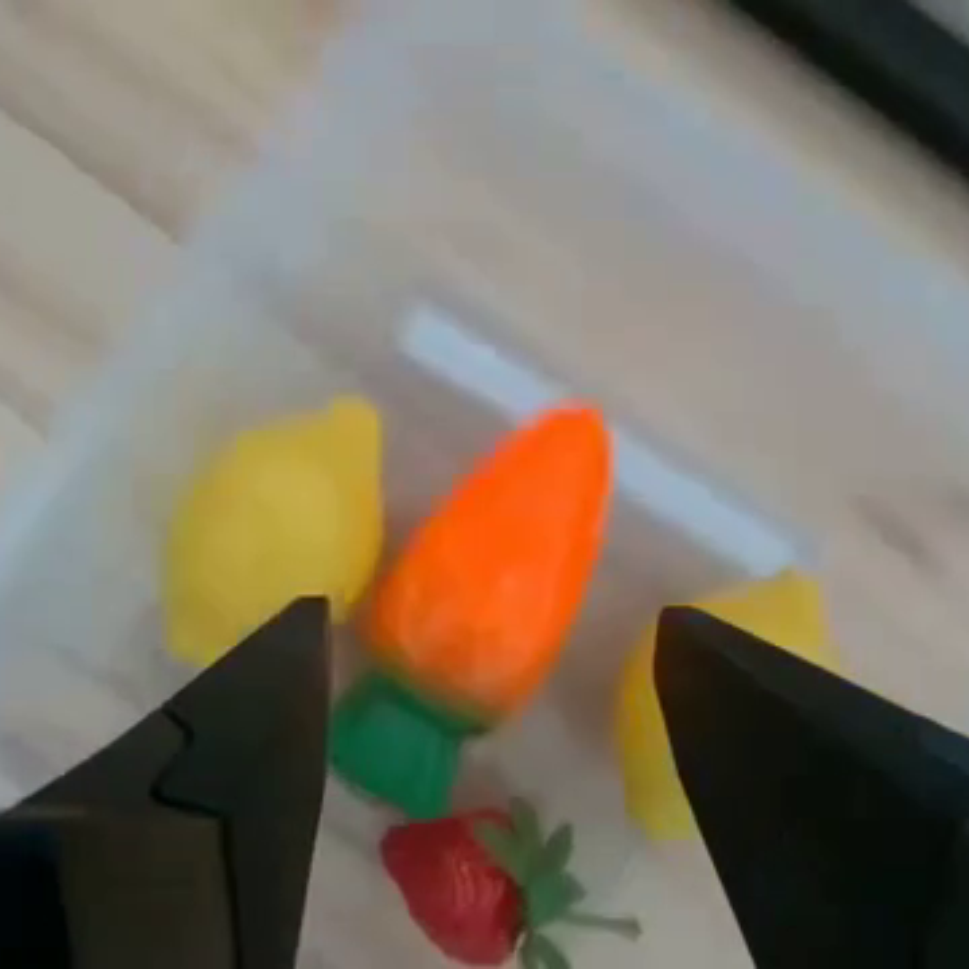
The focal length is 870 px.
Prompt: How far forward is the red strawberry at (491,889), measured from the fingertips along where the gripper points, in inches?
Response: 1.7 inches forward.

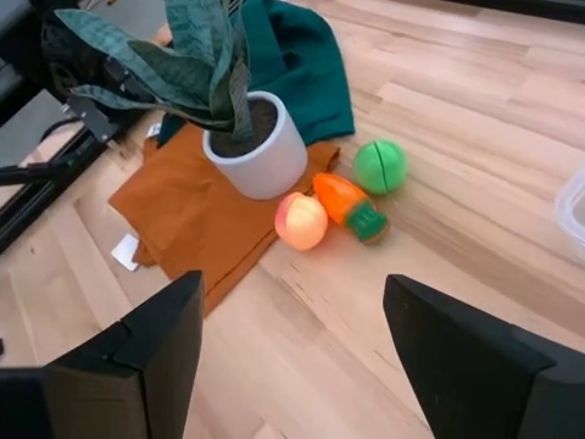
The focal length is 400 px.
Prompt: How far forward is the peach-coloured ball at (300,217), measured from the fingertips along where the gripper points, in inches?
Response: 9.8 inches forward.

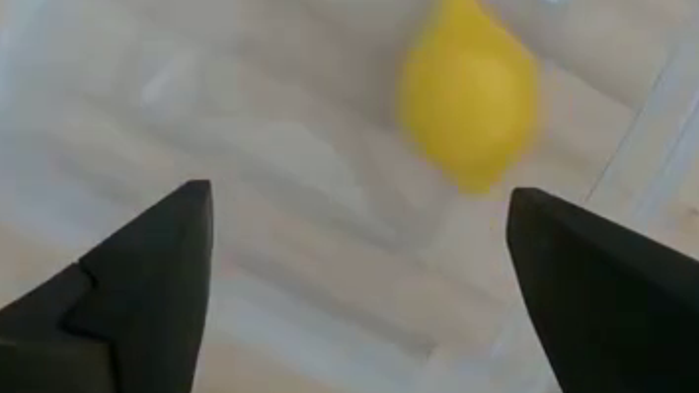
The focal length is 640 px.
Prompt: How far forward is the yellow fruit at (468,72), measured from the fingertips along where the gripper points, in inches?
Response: 3.6 inches forward.

